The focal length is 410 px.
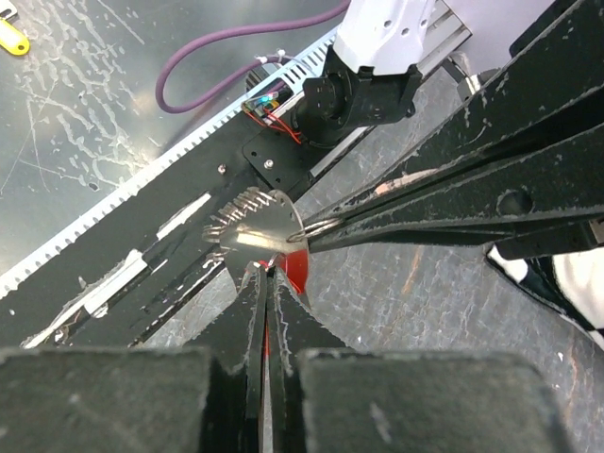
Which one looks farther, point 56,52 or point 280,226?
point 56,52

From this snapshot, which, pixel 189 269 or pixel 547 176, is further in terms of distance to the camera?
pixel 189 269

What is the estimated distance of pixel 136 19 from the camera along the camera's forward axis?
449 millimetres

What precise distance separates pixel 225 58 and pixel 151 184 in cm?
18.0

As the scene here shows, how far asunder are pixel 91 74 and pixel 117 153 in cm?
9.3

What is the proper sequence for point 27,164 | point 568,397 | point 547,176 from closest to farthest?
point 547,176
point 27,164
point 568,397

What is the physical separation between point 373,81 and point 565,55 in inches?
10.46

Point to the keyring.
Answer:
(255,229)

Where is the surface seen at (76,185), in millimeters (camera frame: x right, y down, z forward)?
(-225, -41, 390)

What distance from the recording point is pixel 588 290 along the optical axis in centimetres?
50.8

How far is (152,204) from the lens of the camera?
0.411m

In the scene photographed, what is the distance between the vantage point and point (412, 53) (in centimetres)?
34.8

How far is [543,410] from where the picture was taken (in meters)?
0.033

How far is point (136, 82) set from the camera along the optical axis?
1.420ft

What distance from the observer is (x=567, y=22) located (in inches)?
4.04

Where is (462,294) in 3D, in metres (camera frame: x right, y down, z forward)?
(0.198, 0.085, 0.519)

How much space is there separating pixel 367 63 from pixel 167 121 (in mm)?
224

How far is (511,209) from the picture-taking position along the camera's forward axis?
0.123m
